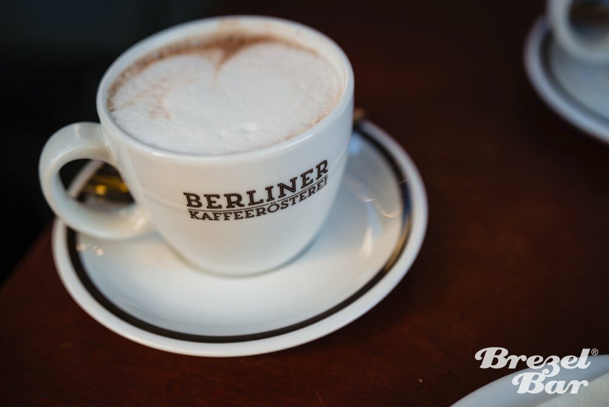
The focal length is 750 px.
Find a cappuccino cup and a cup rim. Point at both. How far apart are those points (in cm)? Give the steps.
Cappuccino cup: pixel (217, 143), depth ≈ 27.1 cm
Cup rim: pixel (229, 155), depth ≈ 25.8 cm
Gap in the image plane ≈ 0.8 cm
Depth gap = 27.1 - 25.8 = 1.3 cm
Total distance = sqrt(gap in the image plane^2 + depth gap^2) = sqrt(0.8^2 + 1.3^2) = 1.5 cm
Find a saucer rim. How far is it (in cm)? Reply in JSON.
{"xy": [290, 334], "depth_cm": 27.3}
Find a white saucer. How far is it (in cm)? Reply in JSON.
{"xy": [266, 298], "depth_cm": 29.8}
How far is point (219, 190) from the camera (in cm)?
26.6
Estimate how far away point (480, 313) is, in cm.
29.6
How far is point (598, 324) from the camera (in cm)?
28.9
